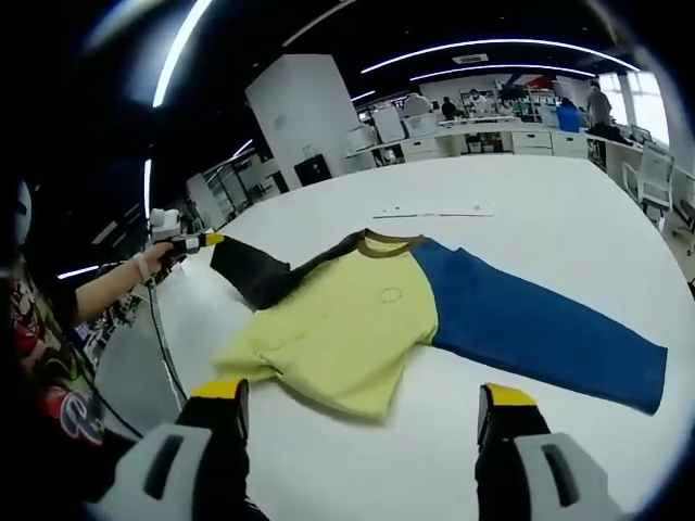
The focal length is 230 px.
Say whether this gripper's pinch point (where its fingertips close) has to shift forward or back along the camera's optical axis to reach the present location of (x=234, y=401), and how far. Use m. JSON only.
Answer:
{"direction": "back", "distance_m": 0.052}

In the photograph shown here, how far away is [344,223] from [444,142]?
2.170 m

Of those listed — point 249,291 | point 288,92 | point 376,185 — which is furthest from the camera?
point 288,92

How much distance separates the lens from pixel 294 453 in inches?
6.80

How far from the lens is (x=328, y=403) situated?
194mm

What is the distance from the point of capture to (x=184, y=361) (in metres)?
0.353

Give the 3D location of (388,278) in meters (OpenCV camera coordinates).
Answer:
(0.043, 0.002, 0.341)

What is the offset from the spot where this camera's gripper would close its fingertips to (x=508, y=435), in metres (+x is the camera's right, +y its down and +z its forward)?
(0.043, 0.003, -0.072)

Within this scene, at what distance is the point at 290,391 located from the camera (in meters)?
0.239

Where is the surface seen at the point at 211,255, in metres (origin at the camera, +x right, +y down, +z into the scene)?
(-0.747, -0.110, 0.975)

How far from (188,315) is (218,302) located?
145 mm

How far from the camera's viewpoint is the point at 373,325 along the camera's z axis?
272 mm

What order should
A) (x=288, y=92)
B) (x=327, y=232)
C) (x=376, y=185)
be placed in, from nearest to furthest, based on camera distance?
(x=327, y=232) → (x=376, y=185) → (x=288, y=92)

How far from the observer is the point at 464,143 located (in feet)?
11.918

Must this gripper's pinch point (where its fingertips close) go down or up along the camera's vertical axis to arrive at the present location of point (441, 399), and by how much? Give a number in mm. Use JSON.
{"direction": "down", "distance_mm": 56}

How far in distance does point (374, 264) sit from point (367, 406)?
0.808ft

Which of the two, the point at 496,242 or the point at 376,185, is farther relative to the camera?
the point at 376,185

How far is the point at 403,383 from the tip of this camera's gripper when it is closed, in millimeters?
98

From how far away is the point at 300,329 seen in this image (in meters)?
0.309

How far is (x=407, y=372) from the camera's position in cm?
21.4

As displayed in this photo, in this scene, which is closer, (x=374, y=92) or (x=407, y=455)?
(x=407, y=455)

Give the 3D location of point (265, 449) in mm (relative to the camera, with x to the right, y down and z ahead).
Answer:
(-102, 187, 180)

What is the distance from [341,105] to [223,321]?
3.414 metres

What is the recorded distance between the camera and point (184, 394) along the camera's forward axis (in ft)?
0.910

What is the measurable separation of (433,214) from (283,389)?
436 mm

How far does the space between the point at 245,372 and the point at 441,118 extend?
5.800 m
